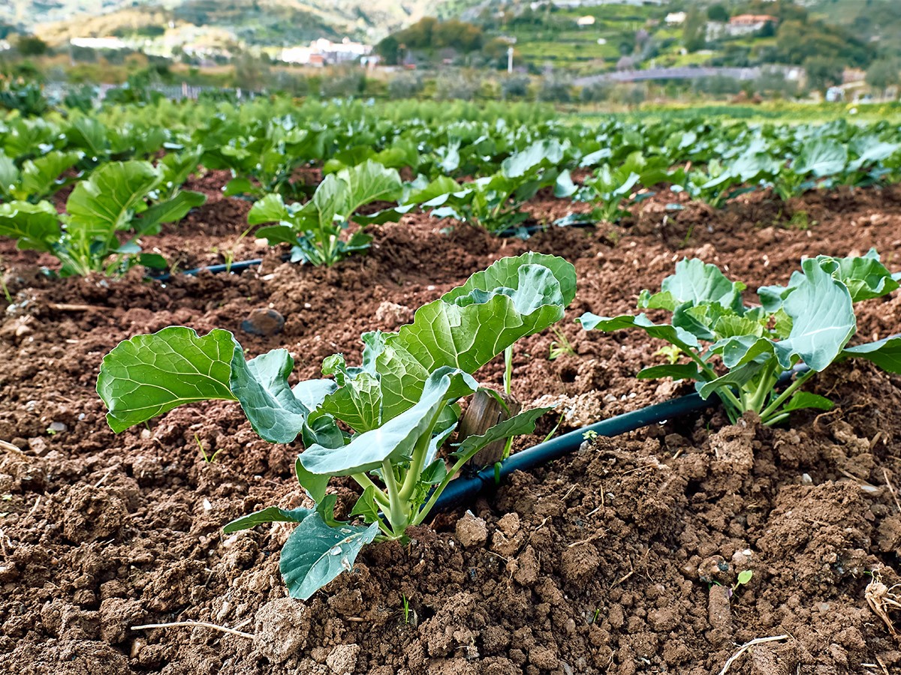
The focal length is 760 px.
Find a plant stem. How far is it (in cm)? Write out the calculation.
Pixel: (393, 499)
Opposite edges: (386, 459), (400, 535)
Apparent size = sqrt((400 - 386)^2 + (535 - 459)^2) = 77 px
Physical size ≈ 5.5 cm
Depth = focal length * physical size / apparent size = 760 * 5.5 / 77 = 54.3 cm
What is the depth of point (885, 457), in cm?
70.7
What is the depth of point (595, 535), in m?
0.59
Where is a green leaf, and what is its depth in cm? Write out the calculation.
Pixel: (198, 379)
Opposite edges: (100, 369), (306, 409)
Apparent size = sqrt((306 - 100)^2 + (409 - 369)^2) = 210 px
Physical size ≈ 13.9 cm
Depth = focal length * physical size / apparent size = 760 * 13.9 / 210 = 50.3 cm
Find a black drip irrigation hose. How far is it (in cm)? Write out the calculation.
Pixel: (571, 445)
Opposite edges: (428, 517), (801, 364)
Apparent size = sqrt((801 - 428)^2 + (517 - 364)^2) = 403 px
Physical size ≈ 35.7 cm
Depth = focal length * physical size / apparent size = 760 * 35.7 / 403 = 67.3 cm
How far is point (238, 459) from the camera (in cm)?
68.2
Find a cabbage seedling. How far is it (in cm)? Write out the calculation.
Pixel: (357, 400)
Opposite edges: (116, 429), (573, 296)
Apparent size = sqrt((573 - 116)^2 + (429 - 296)^2) = 476 px
Physical size ≈ 31.8 cm
Depth = focal length * physical size / apparent size = 760 * 31.8 / 476 = 50.8 cm
